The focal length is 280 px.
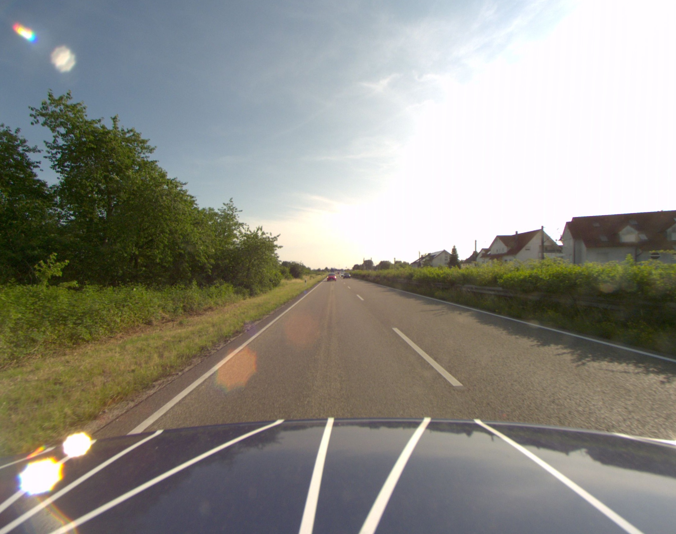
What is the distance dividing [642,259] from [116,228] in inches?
2504

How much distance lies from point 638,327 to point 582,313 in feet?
4.73

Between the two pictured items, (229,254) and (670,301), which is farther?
(229,254)

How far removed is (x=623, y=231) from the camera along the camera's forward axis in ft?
148

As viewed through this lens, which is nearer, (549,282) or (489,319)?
(549,282)

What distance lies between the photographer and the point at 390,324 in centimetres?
897

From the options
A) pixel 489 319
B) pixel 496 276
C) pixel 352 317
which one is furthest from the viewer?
pixel 496 276

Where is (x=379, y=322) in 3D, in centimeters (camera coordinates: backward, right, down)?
(-928, 132, 182)

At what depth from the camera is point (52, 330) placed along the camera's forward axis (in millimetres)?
7434

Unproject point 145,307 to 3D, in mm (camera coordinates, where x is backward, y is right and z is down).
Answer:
(-10525, -7293, 1545)

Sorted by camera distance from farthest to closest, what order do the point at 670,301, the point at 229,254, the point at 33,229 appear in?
the point at 229,254 → the point at 33,229 → the point at 670,301

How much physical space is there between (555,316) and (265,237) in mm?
19965

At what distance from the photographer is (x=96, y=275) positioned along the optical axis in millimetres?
15079

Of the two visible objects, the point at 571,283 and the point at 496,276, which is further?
the point at 496,276

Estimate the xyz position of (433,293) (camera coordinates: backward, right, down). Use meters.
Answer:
(-16.62, 5.49, 1.56)

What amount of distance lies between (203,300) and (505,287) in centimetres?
1467

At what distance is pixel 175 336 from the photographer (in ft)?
26.3

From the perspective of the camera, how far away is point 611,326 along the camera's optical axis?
637 centimetres

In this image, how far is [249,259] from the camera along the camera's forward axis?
884 inches

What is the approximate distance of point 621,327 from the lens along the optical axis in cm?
619

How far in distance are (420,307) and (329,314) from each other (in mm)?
4162

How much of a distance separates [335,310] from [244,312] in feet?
13.2

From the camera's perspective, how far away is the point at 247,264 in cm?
2385
